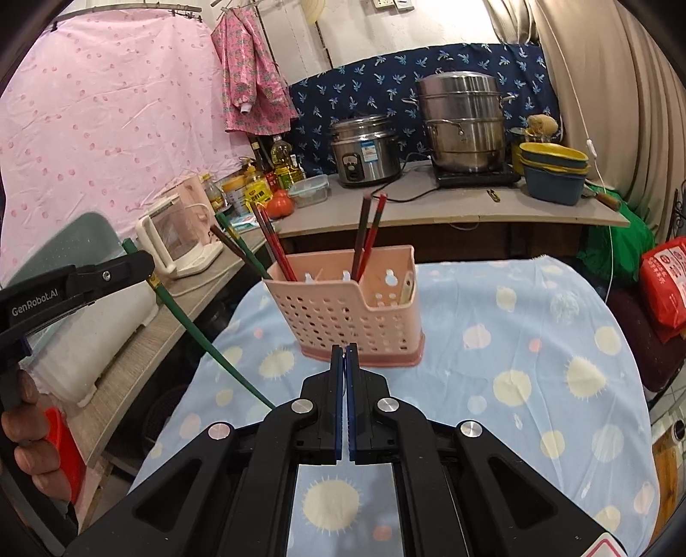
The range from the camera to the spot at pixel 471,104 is 56.0cm.
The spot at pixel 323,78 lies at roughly 91.2cm from the camera.
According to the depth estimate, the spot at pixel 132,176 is 60.5cm from the camera.
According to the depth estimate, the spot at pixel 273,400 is 34.6cm from the camera.
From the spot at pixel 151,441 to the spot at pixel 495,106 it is 138.1cm.
